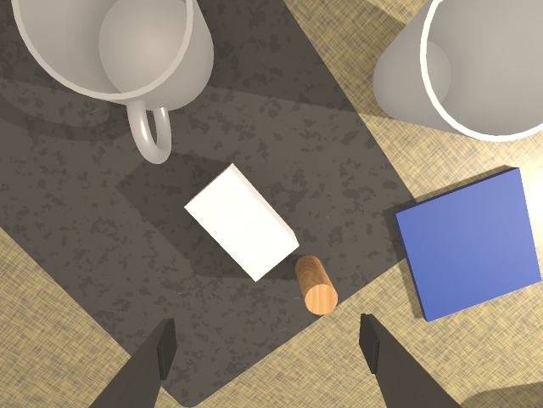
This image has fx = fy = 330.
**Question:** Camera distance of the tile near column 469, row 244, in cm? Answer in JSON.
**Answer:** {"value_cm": 28.3}

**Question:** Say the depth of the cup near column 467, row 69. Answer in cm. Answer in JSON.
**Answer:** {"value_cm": 23.9}

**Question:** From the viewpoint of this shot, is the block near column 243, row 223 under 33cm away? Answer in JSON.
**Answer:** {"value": true}

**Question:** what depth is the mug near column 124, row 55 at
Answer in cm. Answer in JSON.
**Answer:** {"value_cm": 23.9}

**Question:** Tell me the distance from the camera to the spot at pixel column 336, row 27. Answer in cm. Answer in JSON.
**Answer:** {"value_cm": 24.7}

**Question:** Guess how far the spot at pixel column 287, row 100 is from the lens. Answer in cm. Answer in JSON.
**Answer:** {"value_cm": 25.6}

